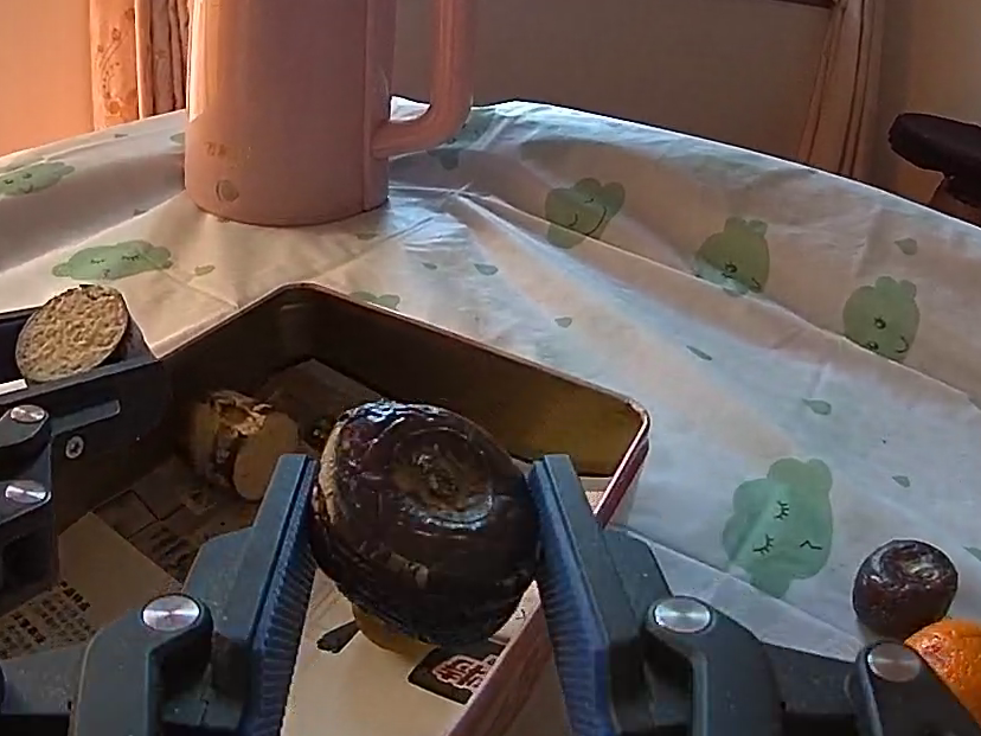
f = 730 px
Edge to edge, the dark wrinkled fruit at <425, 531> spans 3.5 centimetres.
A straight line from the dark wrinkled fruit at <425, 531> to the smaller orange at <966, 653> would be 17.0 centimetres long.
